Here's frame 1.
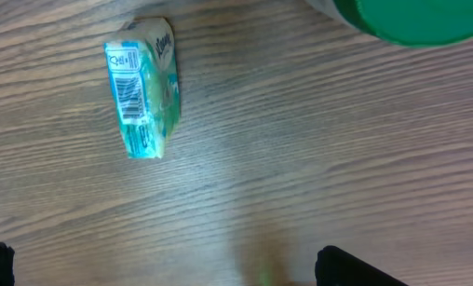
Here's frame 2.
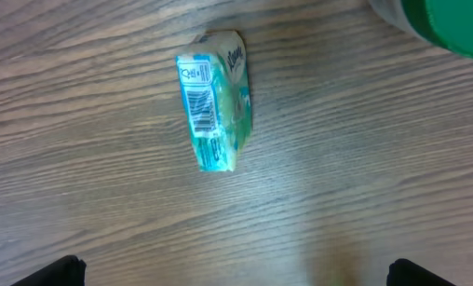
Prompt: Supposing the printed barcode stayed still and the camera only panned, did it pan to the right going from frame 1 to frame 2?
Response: no

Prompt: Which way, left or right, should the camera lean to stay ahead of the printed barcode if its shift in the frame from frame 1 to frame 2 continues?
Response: right

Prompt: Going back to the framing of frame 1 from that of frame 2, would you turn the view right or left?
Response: right

